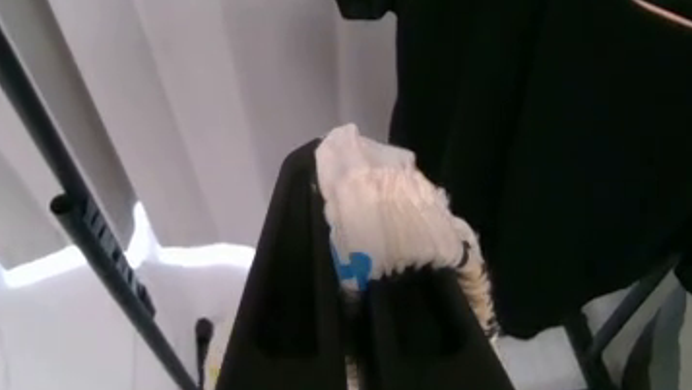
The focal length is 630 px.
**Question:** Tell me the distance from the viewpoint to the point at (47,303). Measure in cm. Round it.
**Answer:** About 123 centimetres.

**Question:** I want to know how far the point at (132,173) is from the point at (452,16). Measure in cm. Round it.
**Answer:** 73 centimetres

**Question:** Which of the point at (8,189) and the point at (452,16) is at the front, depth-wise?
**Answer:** The point at (452,16) is the nearer one.

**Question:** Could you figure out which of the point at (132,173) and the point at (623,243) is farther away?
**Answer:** The point at (132,173).

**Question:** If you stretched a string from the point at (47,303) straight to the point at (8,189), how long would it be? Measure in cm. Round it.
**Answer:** approx 29 centimetres

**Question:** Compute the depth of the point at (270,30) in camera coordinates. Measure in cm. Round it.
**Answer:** Roughly 85 centimetres.

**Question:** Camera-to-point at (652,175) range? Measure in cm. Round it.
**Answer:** About 53 centimetres from the camera.

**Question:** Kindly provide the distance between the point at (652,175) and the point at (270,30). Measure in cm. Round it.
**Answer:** About 52 centimetres, straight-line.

